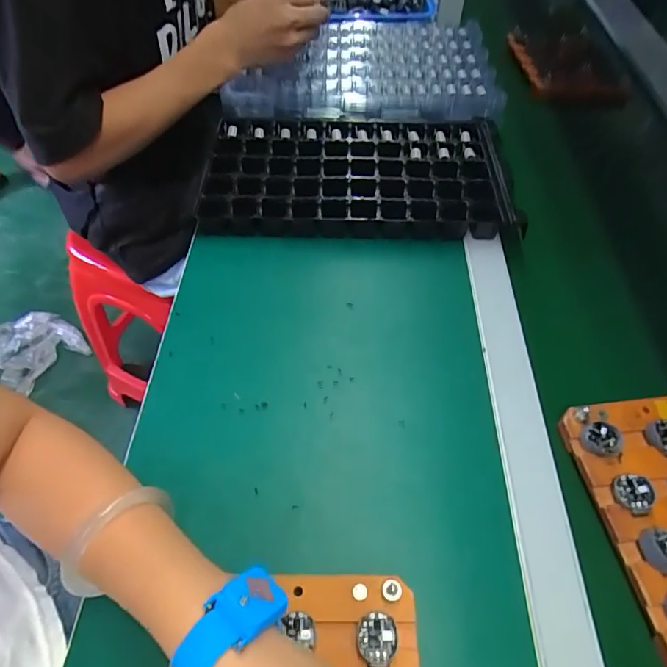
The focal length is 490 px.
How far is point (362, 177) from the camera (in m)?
0.566
